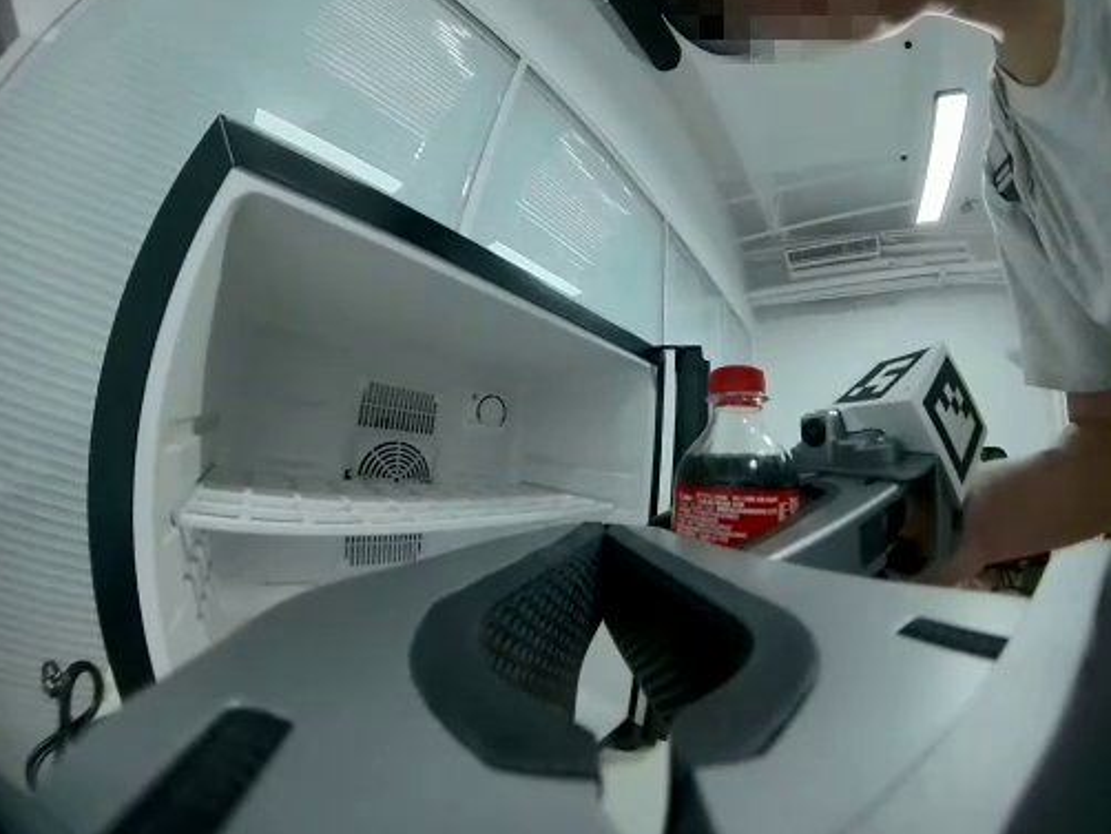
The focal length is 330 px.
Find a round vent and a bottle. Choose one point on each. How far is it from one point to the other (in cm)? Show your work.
Round vent: pixel (397, 463), depth ≈ 31.4 cm
Bottle: pixel (738, 481), depth ≈ 13.5 cm
Offset across the image ≈ 28.0 cm
Depth offset = 31.4 - 13.5 = 17.9 cm
Straight-line distance = sqrt(offset across the image^2 + depth offset^2) = sqrt(28.0^2 + 17.9^2) = 33.2 cm
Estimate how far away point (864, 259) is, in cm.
248.0
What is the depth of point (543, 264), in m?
0.974
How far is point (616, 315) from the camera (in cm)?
127.4
